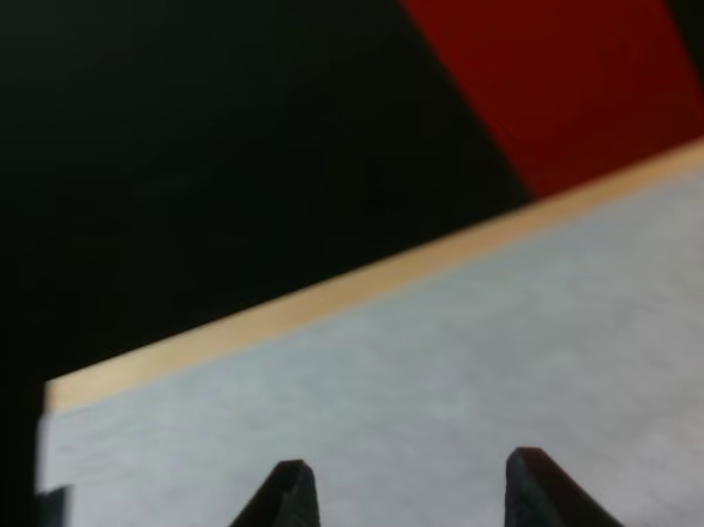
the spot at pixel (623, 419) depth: 51.1 centimetres.
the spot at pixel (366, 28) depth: 88.0 centimetres.
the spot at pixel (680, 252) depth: 61.7 centimetres.
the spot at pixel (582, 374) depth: 54.8 centimetres.
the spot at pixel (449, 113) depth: 97.5 centimetres.
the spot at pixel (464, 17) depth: 90.8 centimetres.
